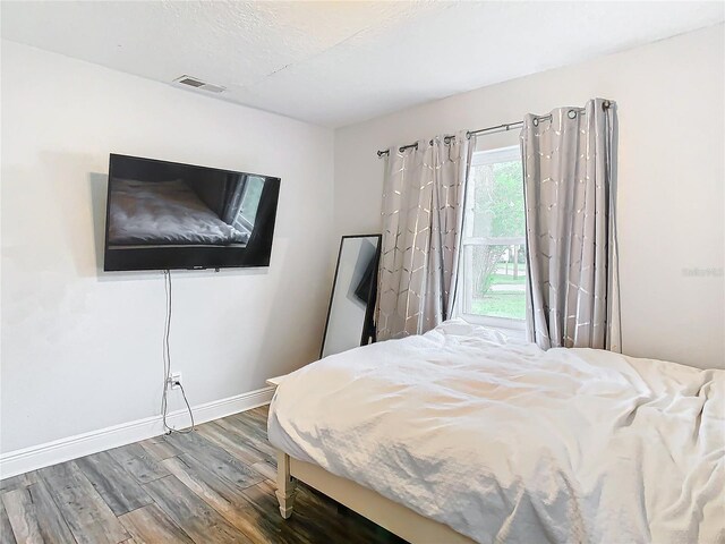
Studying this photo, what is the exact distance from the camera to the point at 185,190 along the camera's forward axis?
2.91 meters

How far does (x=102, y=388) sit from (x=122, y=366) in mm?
172

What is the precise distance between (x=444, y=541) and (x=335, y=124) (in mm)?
3437

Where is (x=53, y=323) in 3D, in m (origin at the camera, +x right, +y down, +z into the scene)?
(-1.87, 0.31, 2.59)

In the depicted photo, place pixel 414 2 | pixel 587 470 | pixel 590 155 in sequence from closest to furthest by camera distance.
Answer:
pixel 587 470, pixel 414 2, pixel 590 155

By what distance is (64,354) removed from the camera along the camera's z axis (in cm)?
264

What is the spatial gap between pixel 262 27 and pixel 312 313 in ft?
8.14

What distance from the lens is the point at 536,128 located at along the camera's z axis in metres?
2.71

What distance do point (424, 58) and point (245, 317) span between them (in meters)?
2.36

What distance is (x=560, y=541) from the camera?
117 cm

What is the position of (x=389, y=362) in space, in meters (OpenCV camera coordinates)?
(0.14, 0.46, 2.18)

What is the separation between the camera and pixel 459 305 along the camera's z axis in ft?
10.8

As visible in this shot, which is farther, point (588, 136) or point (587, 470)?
point (588, 136)

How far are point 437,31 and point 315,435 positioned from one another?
208 centimetres

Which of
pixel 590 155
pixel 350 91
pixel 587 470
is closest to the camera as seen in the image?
pixel 587 470

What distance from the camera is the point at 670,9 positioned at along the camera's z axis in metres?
2.02

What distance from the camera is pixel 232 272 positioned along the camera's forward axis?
345 centimetres

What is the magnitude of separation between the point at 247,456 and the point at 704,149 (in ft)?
10.2

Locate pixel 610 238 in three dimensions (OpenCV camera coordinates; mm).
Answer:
(1418, -191, 2449)

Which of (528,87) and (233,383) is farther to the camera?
(233,383)

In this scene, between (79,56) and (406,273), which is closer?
(79,56)

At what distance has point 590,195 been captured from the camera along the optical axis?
2.44 meters

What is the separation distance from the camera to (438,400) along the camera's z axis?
1.66 m
